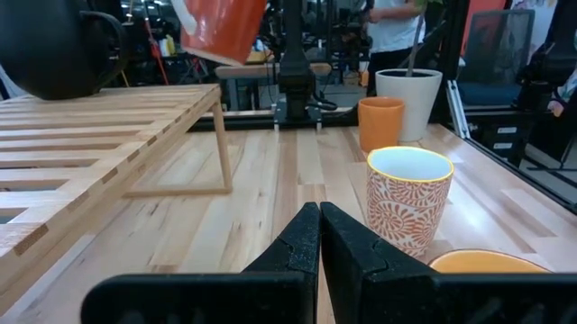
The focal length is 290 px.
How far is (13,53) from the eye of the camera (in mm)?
316

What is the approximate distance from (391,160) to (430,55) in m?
0.532

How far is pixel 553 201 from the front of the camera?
1.446 ft

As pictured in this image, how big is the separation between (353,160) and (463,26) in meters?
0.450

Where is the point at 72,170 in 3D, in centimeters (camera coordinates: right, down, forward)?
(-13.1, 0.4, 17.3)

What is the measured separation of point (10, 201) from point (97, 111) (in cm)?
19.1

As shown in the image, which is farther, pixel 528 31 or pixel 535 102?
pixel 528 31

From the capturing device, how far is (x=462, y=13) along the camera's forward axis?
2.264 ft

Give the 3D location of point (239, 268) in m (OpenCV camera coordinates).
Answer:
(-0.060, 0.122, 0.340)

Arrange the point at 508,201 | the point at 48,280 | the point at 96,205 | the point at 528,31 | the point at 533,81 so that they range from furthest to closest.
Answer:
1. the point at 528,31
2. the point at 533,81
3. the point at 508,201
4. the point at 48,280
5. the point at 96,205

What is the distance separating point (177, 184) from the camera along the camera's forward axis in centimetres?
53.1

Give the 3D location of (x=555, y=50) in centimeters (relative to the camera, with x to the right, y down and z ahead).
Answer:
(67.4, -29.0, 73.6)

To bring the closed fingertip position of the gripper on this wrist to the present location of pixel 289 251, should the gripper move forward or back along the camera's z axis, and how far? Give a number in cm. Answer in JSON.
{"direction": "back", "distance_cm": 4.2}

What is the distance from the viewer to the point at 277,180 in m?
0.534

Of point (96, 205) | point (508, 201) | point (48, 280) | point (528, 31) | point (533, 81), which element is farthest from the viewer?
point (528, 31)

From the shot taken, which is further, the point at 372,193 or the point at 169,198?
the point at 169,198

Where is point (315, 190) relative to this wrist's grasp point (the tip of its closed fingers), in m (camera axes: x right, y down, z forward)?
(0.032, 0.025, 0.389)

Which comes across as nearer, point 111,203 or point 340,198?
point 111,203

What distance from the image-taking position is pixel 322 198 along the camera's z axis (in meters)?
0.474

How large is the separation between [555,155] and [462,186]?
3844mm

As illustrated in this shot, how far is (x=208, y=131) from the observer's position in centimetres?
81.3

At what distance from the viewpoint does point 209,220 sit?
42.5cm

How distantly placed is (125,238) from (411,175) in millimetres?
382

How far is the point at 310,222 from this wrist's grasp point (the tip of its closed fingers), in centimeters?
2.5

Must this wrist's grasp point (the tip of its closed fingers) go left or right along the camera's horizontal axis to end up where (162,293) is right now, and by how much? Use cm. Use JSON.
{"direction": "left", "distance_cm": 2.6}

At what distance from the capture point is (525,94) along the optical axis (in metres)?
0.817

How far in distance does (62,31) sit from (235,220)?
1.009 ft
